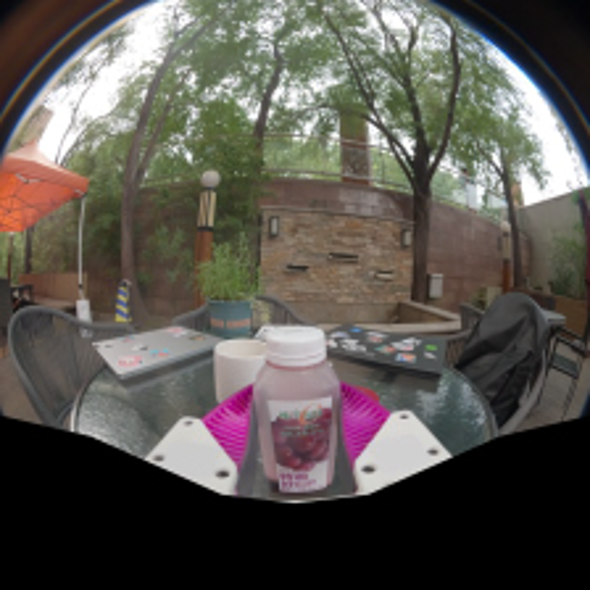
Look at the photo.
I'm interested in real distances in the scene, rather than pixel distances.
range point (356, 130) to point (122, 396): 15 feet
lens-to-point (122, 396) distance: 1 foot
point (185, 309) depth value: 10 feet
